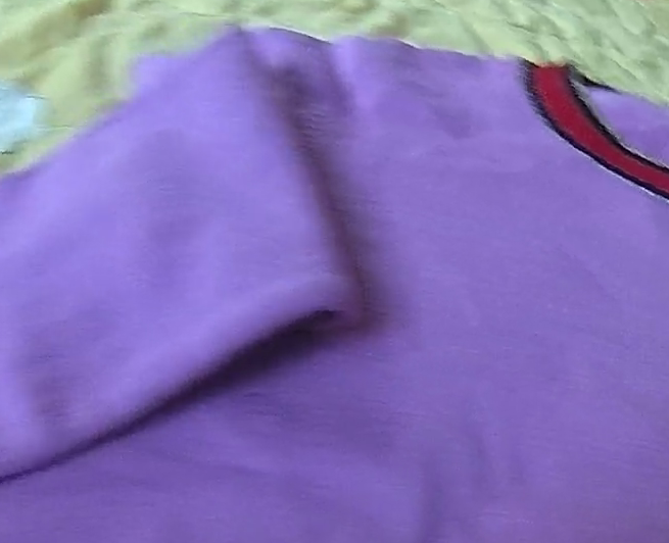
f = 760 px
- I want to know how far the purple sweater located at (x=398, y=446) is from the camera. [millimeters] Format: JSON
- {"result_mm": 205}
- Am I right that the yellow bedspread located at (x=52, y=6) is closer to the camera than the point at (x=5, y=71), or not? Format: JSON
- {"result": false}
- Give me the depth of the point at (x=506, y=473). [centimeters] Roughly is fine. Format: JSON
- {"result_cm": 20}
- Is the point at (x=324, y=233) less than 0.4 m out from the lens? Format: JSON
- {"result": true}
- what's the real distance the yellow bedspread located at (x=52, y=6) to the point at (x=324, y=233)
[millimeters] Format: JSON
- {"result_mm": 254}
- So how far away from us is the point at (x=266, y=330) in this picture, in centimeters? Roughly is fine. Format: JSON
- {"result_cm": 21}
